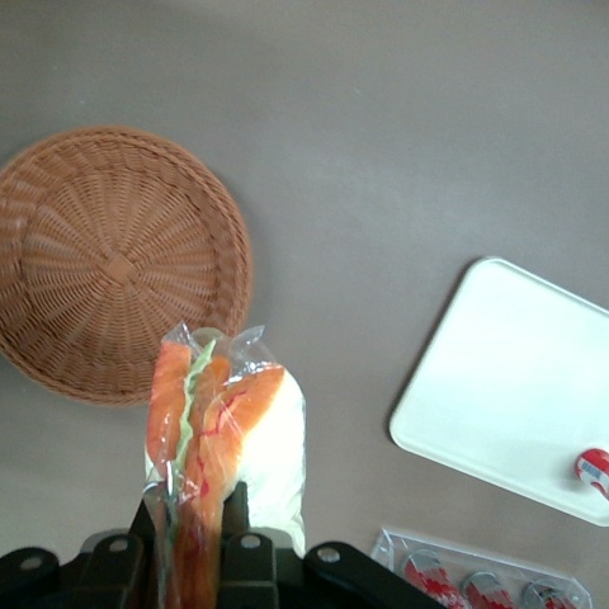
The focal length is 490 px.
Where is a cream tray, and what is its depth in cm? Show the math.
Pixel: (525, 381)
Endpoints: (511, 490), (600, 308)
Apparent span = sqrt((600 - 511)^2 + (490 - 308)^2) = 203 px
Real span: about 26.5 cm
Depth = focal length * real span / apparent span = 490 * 26.5 / 203 = 64.0 cm
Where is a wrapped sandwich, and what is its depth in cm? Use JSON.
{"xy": [222, 438], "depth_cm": 14.7}
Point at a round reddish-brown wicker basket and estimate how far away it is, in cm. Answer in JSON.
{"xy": [108, 261], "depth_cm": 54.1}
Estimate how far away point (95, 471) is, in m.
0.611
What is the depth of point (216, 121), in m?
0.536
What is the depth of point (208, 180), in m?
0.498
